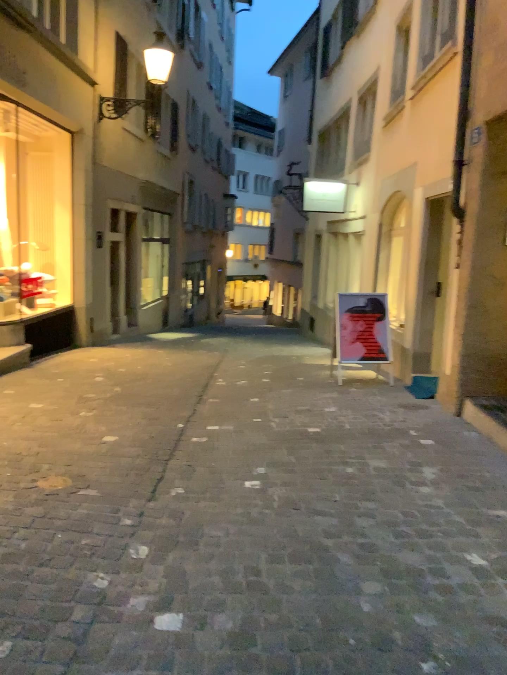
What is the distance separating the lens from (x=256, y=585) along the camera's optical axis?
7.61 ft

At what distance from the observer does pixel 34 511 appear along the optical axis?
2.87 m

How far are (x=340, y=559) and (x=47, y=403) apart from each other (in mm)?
3265

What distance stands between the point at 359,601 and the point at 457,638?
380 millimetres

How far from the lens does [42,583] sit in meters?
2.28

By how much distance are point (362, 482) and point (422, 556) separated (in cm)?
89

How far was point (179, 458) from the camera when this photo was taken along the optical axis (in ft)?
12.5

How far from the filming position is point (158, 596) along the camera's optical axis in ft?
7.31

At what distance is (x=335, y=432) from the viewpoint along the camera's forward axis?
4.52 metres

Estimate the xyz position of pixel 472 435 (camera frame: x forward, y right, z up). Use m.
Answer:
(4.43, 1.74, -0.83)

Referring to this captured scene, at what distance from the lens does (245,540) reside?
106 inches

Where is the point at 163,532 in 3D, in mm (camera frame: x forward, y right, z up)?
(2750, -436, -997)

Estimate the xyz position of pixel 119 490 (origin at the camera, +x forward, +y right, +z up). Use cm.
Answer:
(321, -77, -92)

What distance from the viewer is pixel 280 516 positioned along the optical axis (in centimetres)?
298

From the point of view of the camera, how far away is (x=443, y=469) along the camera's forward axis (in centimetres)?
372

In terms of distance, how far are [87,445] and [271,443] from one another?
4.42 ft
